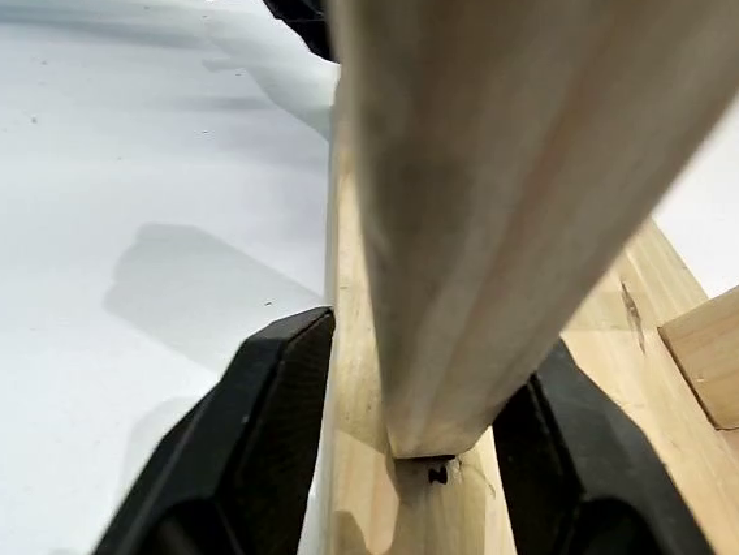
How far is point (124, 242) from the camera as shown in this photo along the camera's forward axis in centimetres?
16.0

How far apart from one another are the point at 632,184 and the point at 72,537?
0.441 ft

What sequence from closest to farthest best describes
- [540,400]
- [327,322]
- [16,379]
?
[540,400] → [327,322] → [16,379]

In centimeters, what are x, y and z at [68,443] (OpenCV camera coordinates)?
(-8.1, 4.5, 11.1)

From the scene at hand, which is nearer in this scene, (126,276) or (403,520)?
(403,520)

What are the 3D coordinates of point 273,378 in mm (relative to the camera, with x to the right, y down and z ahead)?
(-16, 17, 66)

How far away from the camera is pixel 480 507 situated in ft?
0.327

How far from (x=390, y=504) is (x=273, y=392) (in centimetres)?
5.8

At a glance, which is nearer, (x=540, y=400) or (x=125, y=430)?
(x=540, y=400)

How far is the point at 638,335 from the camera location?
155 mm

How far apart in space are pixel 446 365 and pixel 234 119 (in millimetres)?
211

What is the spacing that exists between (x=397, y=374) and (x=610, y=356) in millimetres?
122

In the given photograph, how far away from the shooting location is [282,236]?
171mm

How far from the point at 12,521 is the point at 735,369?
21.6cm

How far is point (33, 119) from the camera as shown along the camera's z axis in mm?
204

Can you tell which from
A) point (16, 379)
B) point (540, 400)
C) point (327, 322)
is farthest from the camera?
point (16, 379)

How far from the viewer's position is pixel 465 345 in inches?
2.20

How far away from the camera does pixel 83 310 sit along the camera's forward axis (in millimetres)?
139

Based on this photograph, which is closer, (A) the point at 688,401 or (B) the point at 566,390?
(B) the point at 566,390

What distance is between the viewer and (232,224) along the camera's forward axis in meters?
0.172

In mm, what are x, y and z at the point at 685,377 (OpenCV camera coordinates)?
(123, 39, 144)

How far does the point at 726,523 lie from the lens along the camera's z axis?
10.9cm
